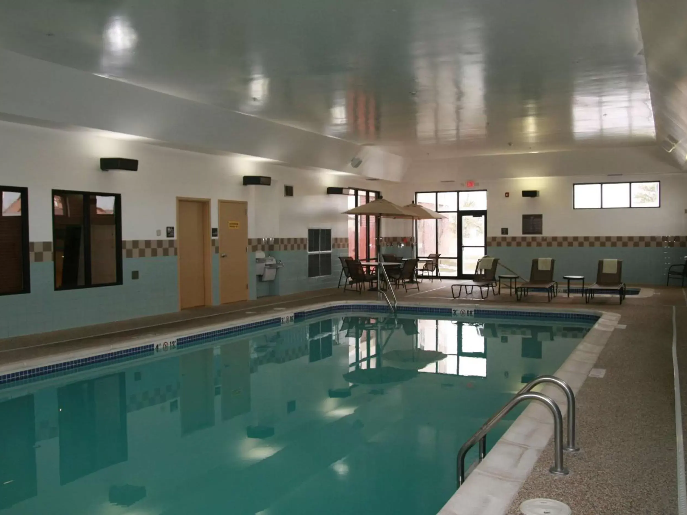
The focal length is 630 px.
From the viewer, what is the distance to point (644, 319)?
342 inches

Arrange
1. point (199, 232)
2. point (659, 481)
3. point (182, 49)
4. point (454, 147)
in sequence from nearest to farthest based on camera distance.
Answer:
point (659, 481) → point (182, 49) → point (199, 232) → point (454, 147)

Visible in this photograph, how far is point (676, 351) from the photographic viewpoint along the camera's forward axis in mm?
6370

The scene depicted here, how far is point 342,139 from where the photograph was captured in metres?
12.1

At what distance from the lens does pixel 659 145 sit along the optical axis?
11917 millimetres

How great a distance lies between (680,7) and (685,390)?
2795mm

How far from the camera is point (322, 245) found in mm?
13760

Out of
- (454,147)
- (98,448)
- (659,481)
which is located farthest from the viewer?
(454,147)

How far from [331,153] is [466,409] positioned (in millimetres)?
7872

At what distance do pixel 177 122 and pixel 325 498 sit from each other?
6362 mm

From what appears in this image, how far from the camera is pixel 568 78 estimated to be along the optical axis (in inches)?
288

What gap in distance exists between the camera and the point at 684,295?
11.7m

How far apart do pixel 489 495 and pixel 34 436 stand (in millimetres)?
3725

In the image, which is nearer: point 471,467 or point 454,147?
point 471,467

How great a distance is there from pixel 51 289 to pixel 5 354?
1533 mm

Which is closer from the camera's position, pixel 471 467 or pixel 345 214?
pixel 471 467

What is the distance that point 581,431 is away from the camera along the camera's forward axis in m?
3.92

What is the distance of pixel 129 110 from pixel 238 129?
2.16 m

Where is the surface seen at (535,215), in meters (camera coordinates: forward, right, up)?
(15.25, 4.69, 1.03)

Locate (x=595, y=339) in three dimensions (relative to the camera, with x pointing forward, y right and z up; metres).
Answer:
(7.18, 2.91, -0.94)

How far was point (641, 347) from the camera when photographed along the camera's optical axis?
262 inches

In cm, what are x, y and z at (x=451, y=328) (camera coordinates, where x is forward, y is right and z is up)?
(975, 169, -110)

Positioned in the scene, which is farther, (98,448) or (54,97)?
(54,97)
